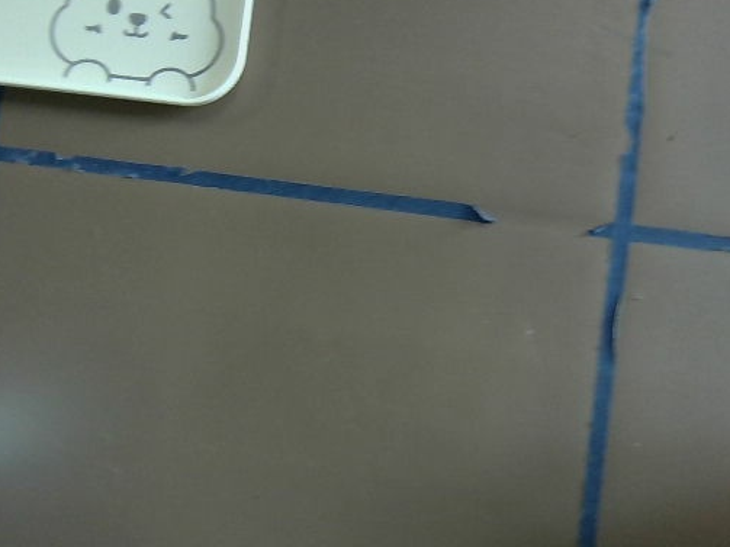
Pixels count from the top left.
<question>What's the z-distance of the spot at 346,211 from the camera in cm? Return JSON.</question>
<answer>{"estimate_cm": 40.2}</answer>
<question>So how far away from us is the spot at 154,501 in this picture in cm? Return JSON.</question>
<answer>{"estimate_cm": 40.9}</answer>
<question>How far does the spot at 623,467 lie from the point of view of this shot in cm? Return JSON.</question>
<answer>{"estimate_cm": 37.5}</answer>
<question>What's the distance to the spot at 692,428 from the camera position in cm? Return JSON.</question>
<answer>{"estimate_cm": 37.1}</answer>
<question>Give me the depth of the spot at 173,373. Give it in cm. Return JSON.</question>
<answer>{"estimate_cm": 41.2}</answer>
